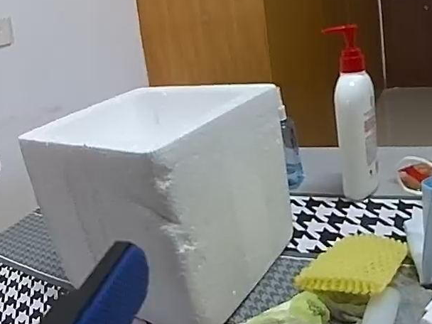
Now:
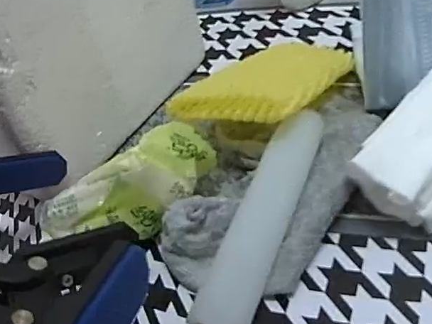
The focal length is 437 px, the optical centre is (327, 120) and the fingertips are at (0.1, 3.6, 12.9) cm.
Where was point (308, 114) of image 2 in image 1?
[390, 289]
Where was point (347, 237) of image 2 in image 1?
out of view
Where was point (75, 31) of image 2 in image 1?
[229, 221]
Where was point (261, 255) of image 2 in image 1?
out of view
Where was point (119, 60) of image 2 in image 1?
[250, 241]
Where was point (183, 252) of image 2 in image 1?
out of view
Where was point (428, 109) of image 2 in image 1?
out of view
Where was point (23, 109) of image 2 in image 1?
[196, 274]
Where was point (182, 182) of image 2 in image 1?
out of view
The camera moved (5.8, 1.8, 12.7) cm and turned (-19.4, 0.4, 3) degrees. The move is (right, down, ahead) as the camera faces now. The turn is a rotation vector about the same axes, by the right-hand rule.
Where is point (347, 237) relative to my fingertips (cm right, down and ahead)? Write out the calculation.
In image 1: out of view, so can't triangulate
Depth by eye ≈ 17.7 cm
Right of the camera ≈ 0.8 cm
Down from the camera ≈ 4.9 cm
Offset = (right, down, depth) - fingertips = (0.8, 4.9, 17.7) - (0.1, 3.6, 12.9) = (0.7, 1.3, 4.8) cm
Between the fingers? no
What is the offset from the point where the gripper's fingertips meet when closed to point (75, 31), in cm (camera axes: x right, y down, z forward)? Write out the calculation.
In image 1: (229, 221)
Lens distortion: too large to triangulate
Depth by eye ≈ 20.6 cm
Right of the camera ≈ -13.7 cm
Down from the camera ≈ -4.9 cm
Offset = (right, down, depth) - fingertips = (-13.7, -4.9, 20.6) - (0.1, 3.6, 12.9) = (-13.8, -8.5, 7.7) cm
Between the fingers? no
